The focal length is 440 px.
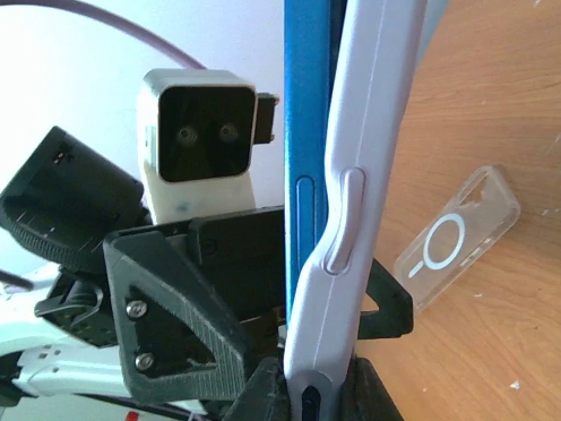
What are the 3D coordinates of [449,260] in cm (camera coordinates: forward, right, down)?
(38.6, 15.2, 4.5)

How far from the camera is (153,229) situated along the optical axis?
0.19 m

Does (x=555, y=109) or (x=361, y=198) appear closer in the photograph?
(x=361, y=198)

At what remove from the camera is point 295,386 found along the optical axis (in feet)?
0.25

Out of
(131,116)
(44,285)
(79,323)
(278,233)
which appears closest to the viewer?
(278,233)

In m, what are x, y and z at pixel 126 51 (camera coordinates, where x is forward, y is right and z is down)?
(0.659, -0.222, -0.230)

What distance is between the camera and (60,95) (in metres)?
0.66

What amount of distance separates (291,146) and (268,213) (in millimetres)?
130

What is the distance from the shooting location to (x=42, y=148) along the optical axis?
0.23 m

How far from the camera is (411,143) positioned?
1.886 ft

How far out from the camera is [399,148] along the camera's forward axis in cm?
59.7

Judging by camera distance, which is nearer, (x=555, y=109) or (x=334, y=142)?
(x=334, y=142)

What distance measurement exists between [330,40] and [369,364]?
61 millimetres

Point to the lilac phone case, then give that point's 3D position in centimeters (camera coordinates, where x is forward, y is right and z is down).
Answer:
[369, 169], at (6.8, 1.4, -0.6)

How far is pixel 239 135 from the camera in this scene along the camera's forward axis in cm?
19.2

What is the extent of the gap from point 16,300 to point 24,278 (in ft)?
0.06

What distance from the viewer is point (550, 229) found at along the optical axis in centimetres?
30.7
